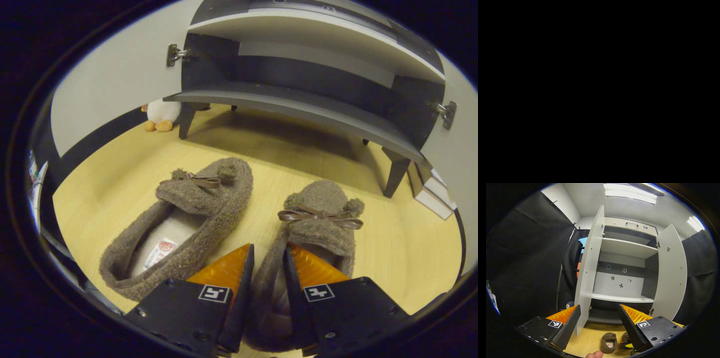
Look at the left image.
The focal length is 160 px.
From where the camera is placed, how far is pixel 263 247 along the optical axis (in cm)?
17.7

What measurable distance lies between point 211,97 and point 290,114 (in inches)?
5.44

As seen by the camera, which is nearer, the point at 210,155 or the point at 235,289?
the point at 235,289

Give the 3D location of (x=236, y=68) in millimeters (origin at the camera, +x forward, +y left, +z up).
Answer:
(407, 29, 417)

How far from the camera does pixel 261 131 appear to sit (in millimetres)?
402

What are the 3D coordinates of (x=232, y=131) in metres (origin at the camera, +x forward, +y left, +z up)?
(0.398, 0.022, 0.137)

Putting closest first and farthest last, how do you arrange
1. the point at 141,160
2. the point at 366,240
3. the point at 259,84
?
the point at 366,240 → the point at 141,160 → the point at 259,84

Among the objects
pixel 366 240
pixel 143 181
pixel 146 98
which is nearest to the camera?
pixel 366 240

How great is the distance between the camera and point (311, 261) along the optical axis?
3.82 inches

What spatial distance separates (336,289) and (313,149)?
350mm

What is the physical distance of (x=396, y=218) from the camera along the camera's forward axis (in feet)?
0.60

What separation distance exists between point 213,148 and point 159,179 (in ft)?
0.46

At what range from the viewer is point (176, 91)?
26.0cm

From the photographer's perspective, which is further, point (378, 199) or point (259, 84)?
point (259, 84)

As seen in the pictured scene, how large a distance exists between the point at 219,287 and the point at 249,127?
16.67 inches

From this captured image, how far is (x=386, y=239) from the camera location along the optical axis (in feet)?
0.52

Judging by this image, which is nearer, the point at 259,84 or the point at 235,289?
the point at 235,289

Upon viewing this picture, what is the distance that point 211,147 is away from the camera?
0.35 m

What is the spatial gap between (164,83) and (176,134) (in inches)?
7.51

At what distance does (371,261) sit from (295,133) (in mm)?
388

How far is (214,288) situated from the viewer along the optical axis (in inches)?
2.61

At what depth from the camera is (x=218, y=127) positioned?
0.42 metres

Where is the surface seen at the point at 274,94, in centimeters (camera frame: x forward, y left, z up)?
(26.5, -6.2, 18.9)
